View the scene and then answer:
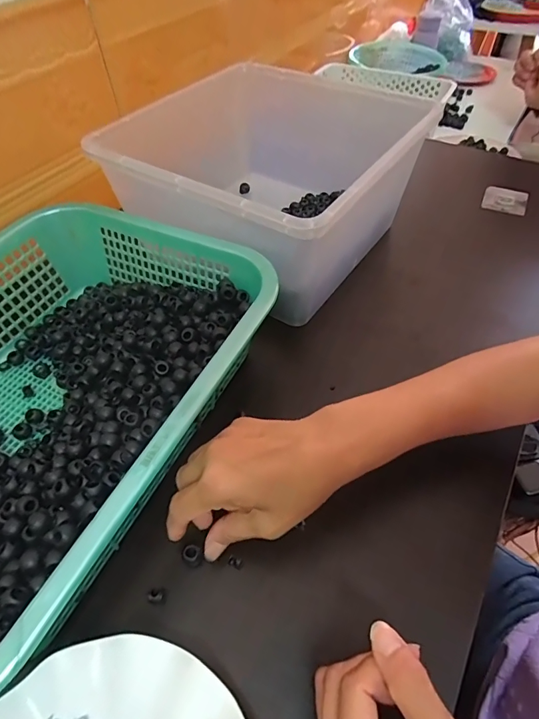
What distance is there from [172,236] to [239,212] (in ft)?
0.30

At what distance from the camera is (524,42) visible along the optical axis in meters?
1.31

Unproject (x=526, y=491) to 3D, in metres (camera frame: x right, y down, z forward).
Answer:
(0.440, 0.227, 0.708)

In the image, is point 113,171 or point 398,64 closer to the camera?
point 113,171

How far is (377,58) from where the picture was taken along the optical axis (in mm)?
1087

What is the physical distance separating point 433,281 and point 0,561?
0.50m

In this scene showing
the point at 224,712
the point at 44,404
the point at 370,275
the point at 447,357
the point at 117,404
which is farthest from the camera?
the point at 370,275

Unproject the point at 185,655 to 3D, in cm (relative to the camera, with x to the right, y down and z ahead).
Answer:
(-5.4, 18.9, 26.4)

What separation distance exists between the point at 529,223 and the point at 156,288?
1.762 feet

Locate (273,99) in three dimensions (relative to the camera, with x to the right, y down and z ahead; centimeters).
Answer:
(0.5, -36.2, 57.8)

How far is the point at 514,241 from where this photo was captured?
0.58 metres

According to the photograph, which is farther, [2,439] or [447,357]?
[447,357]

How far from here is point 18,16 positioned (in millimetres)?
449

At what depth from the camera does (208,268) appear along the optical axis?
0.42 meters

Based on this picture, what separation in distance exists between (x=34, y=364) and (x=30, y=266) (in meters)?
0.11

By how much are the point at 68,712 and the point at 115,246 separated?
0.40 metres

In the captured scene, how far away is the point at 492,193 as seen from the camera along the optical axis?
612 mm

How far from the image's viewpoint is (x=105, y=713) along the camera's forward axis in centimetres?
25.8

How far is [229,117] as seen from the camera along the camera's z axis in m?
0.60

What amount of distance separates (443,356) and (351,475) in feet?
0.80

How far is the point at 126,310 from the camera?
445mm

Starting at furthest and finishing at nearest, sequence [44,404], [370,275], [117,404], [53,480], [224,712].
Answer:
[370,275] > [44,404] > [117,404] > [53,480] > [224,712]

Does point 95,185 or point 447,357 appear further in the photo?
point 95,185
